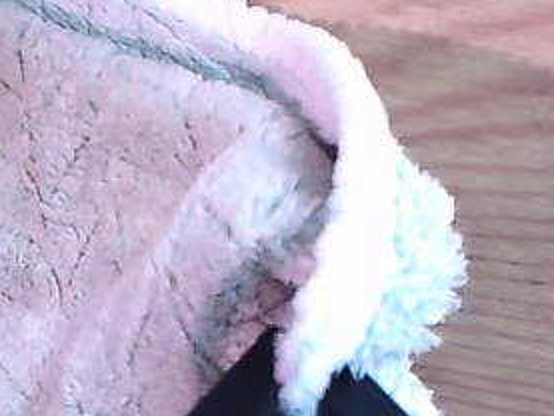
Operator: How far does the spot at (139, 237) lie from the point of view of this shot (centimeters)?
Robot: 19.0
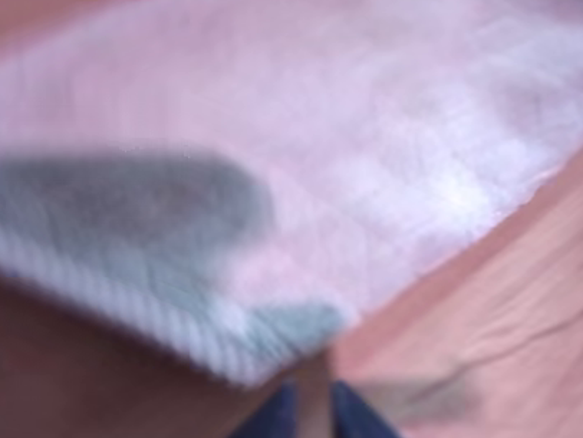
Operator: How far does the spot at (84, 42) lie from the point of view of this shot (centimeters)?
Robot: 24.0
